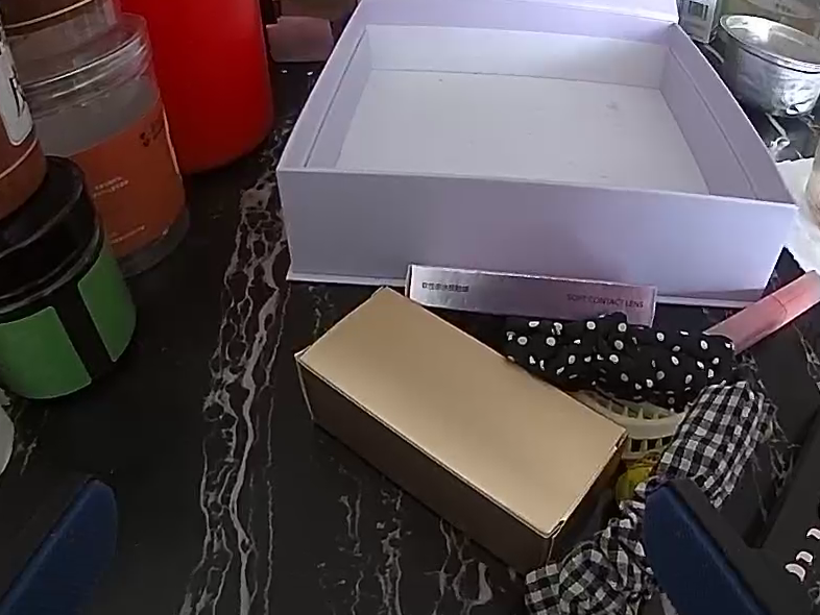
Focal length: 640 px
In reality, the gold box at x=459, y=422 is 2.1 inches wide.
The nearer to the camera, of the lavender box at x=532, y=120 and the gold box at x=459, y=422, is the gold box.
From the lavender box at x=532, y=120 to the gold box at x=459, y=422 it is 10.1 inches.
